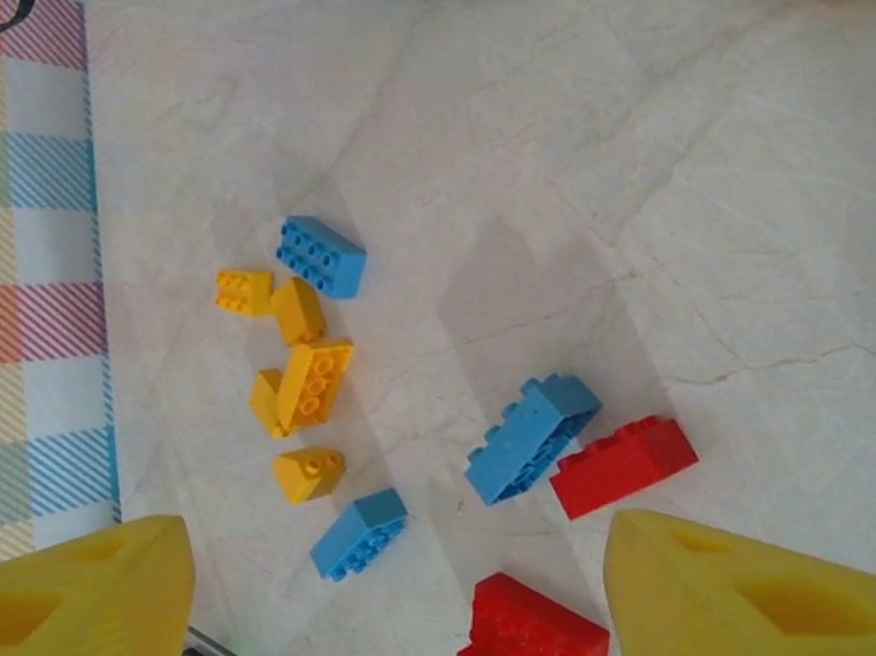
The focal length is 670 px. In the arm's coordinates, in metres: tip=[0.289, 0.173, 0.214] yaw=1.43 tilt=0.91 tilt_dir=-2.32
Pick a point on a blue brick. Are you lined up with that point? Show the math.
Blue brick: at (537, 429)
Spot straight below the gripper: (814, 393)
Gap right in the picture ~ -0.095 m
Gap up in the picture ~ -0.020 m
Picture right, in the arm's axes = (cos(yaw), sin(yaw)) = (cos(1.43), sin(1.43)) = (0.140, 0.990)
Picture up, in the arm's axes = (-sin(yaw), cos(yaw)) = (-0.990, 0.140)
Move = gap right * picture right + gap up * picture up = -0.095 * (0.140, 0.990) + (-0.020) * (-0.990, 0.140) = (0.007, -0.097) m
Target = tip + move = (0.289, 0.173) + (0.007, -0.097) = (0.296, 0.076) m
Length of the move = sqrt(0.007**2 + (-0.097)**2) = 0.097 m
Lined up (within 0.02 m)? 0.097 >= 0.02, so no
